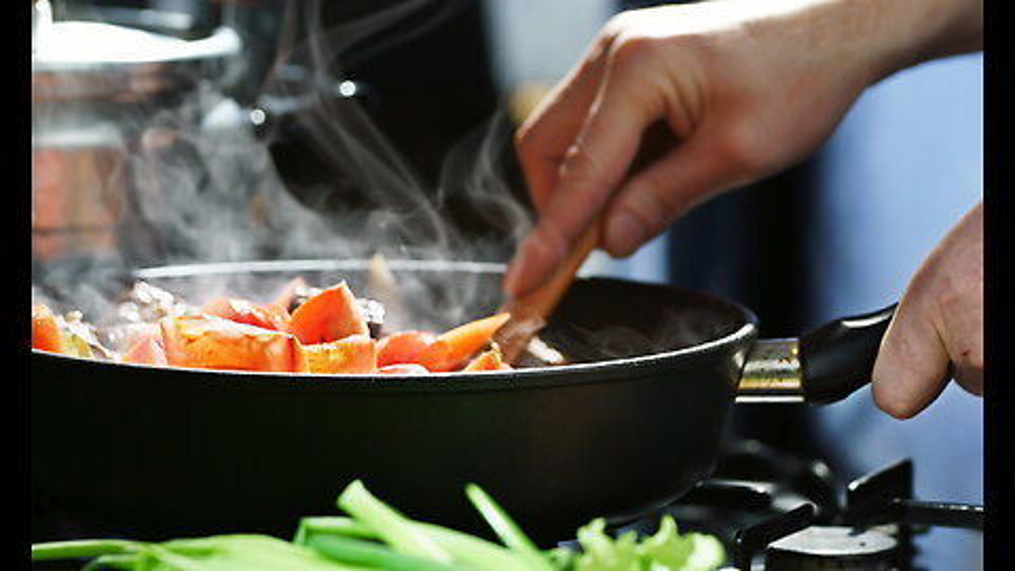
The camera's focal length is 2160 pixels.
> Please, the length of the sliced tomato at (229,345)? (Unit: centimetres) Just the number.
4.9
> Ranking the frying pan at (426,426) and the wooden spoon by distance from the camera, which comes out farther?
wooden spoon
> I need the actual distance from the sliced tomato at (229,345) to the wooden spoon at (542,299), not the on-screen one. (Unit: centimetres) Just the number.
23.3
> depth of the sliced tomato at (229,345)
(Unit: centimetres) Just the number.
74.4
